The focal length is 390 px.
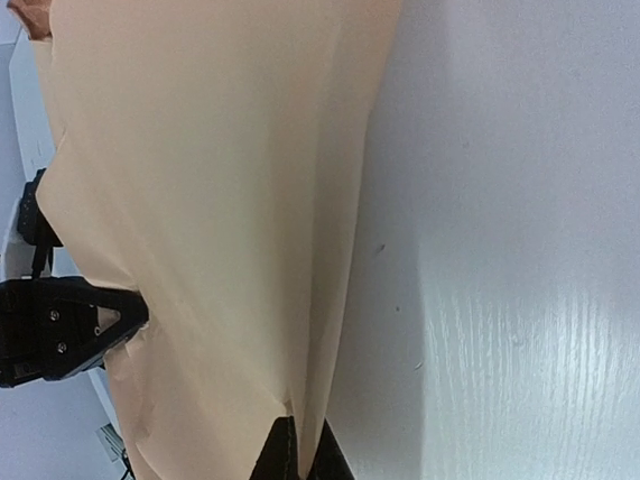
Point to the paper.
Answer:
[206,193]

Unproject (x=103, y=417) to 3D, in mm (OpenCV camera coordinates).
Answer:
(-418, 350, 617)

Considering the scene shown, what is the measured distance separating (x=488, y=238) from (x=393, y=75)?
61 mm

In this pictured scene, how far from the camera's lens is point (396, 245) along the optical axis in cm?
13.7

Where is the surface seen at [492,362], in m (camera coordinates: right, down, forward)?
(0.063, 0.044, 0.126)

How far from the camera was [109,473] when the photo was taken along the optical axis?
1.998ft

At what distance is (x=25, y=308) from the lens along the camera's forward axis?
7.69 inches

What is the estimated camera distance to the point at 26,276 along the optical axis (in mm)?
219

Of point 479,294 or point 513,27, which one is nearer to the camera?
point 513,27

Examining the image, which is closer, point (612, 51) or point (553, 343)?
point (612, 51)

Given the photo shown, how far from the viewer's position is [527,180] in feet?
0.337

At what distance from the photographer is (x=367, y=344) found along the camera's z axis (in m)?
0.159

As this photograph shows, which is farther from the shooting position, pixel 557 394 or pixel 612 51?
pixel 557 394

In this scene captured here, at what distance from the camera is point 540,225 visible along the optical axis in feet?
0.341

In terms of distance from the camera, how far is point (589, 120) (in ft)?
0.283

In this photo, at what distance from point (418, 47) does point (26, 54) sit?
536 millimetres

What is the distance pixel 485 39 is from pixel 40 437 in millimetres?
810

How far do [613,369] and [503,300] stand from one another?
4.7 centimetres
